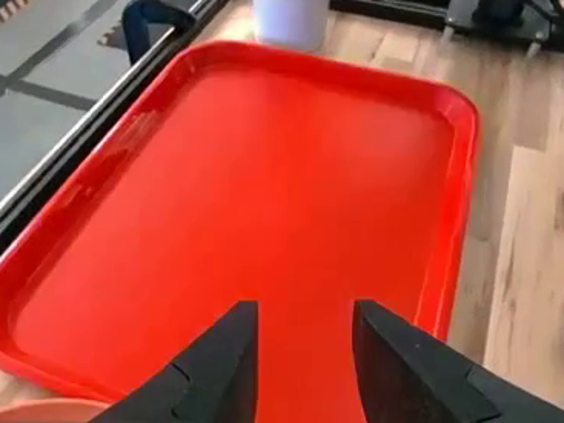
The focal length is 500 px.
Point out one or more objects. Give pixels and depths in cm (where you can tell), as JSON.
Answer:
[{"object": "tray", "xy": [248, 219], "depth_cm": 46.1}, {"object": "plate", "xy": [48, 413]}]

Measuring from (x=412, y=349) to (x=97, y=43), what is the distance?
2.597m

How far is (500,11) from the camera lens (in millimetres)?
649

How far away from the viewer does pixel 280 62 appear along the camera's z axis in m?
0.613

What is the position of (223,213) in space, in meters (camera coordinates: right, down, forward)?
(-0.055, 0.002, 0.466)

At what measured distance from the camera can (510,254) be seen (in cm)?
44.1

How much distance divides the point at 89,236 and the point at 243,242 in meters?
0.140

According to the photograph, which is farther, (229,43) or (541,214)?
(229,43)

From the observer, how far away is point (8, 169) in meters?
1.784

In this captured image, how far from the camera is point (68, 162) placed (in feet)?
1.609

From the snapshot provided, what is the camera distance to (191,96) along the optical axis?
0.585 meters

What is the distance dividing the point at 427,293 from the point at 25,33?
2638 millimetres

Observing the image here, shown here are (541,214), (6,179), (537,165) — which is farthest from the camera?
(6,179)

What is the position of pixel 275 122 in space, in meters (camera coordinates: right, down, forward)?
(-0.007, -0.097, 0.555)

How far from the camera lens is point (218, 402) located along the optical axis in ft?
0.199

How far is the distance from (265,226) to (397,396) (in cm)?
37.7

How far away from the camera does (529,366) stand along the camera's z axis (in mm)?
371

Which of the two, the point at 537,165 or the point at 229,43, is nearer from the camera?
the point at 537,165
